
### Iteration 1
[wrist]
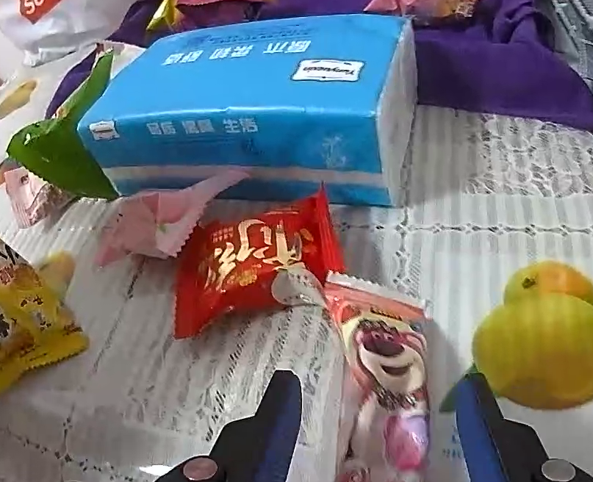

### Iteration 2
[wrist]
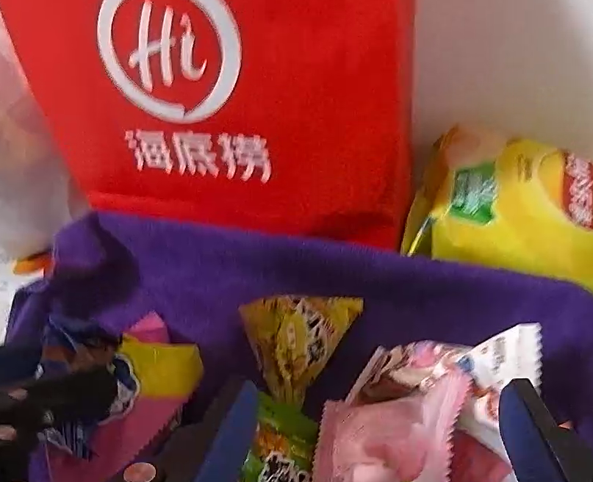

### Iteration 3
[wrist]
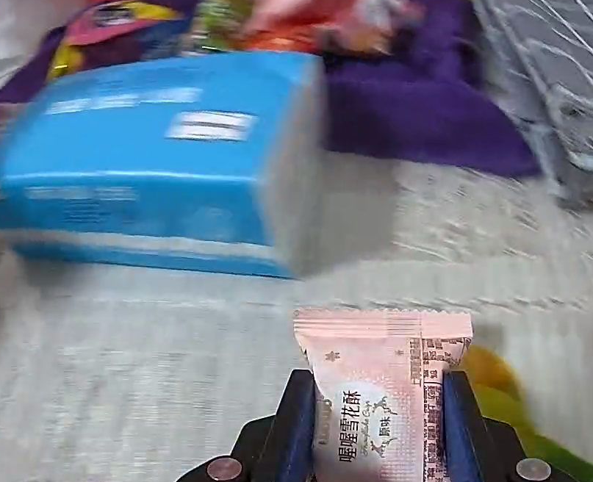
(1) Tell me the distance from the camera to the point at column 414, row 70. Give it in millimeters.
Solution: 241 mm.
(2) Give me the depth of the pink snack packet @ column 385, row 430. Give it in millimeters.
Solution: 99 mm.
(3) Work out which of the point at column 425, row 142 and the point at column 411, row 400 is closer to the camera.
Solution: The point at column 411, row 400.
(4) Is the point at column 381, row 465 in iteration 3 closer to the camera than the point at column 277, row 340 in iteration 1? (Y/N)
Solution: Y.
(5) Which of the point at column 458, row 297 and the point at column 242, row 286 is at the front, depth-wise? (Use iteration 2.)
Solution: The point at column 458, row 297.
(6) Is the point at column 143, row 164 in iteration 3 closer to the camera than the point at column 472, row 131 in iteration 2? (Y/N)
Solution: Y.
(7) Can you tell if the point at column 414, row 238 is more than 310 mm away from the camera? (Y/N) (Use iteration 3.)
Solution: N.
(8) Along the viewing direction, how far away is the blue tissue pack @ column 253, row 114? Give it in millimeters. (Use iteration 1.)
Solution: 171 mm.
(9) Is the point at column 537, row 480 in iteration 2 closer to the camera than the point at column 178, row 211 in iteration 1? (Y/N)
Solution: Y.
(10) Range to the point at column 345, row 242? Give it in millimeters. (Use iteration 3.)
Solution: 185 mm.
